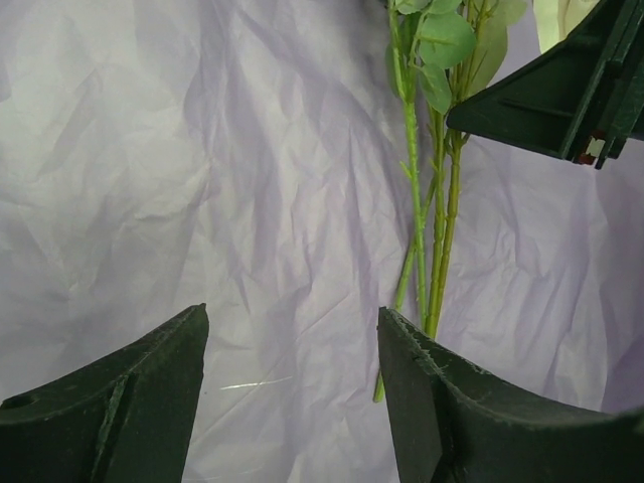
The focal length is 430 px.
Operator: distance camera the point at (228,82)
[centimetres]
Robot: around 22.1 centimetres
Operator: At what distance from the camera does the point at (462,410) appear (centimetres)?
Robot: around 6.8 centimetres
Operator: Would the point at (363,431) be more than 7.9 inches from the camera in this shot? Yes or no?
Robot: yes
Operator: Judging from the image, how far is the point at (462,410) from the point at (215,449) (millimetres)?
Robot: around 187 millimetres
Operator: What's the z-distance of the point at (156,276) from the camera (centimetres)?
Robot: around 19.5 centimetres
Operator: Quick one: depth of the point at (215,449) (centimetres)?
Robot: around 21.9 centimetres
